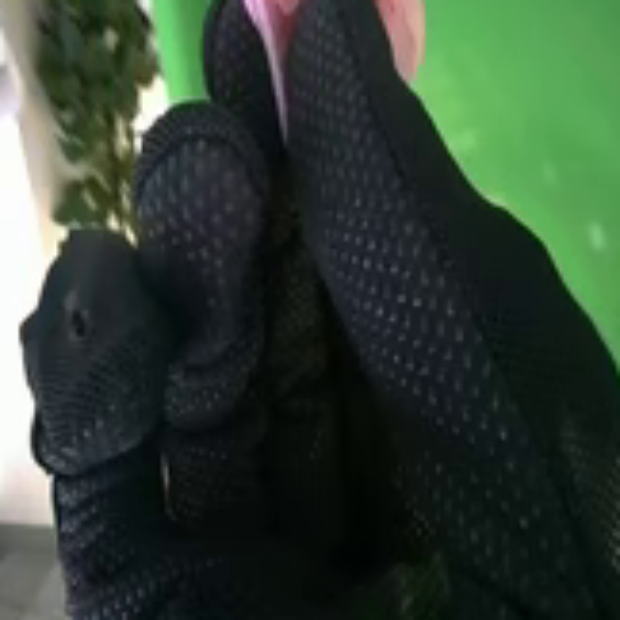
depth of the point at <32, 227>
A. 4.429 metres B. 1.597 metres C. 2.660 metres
C
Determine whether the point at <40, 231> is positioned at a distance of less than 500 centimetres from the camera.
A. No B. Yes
B
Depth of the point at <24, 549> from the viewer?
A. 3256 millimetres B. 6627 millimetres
A
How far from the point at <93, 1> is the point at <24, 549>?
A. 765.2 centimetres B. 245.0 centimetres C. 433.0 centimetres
B
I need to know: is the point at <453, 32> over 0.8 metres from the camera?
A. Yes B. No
A
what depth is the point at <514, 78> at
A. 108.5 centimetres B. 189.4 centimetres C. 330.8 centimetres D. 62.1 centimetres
A
